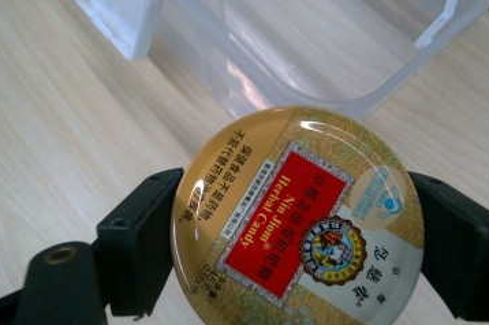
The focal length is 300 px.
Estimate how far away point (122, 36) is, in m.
0.190
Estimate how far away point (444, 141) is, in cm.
24.4
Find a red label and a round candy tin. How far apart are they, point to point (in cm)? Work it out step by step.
Red label: at (303, 191), depth ≈ 7.8 cm
Round candy tin: at (298, 223), depth ≈ 7.7 cm
Gap in the image plane ≈ 0.8 cm
Depth gap = 7.8 - 7.7 = 0.1 cm
Distance = √(gap in the image plane² + depth gap²) = √(0.8² + 0.1²) = 0.8 cm
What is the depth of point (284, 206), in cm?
7.7
